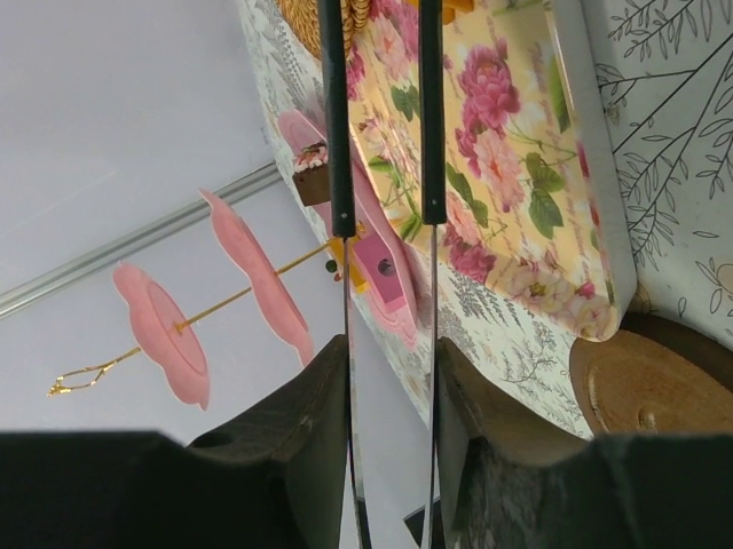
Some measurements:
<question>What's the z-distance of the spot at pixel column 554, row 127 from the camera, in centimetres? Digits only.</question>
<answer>15.7</answer>
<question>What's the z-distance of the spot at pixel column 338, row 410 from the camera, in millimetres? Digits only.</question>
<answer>97</answer>
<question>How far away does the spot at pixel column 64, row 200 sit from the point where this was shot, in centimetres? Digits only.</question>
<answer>74.6</answer>
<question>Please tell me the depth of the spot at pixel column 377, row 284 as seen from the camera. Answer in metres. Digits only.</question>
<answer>0.427</answer>
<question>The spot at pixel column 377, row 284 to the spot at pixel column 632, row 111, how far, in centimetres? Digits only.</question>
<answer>30.9</answer>
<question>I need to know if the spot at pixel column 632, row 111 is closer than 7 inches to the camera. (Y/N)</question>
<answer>Y.</answer>
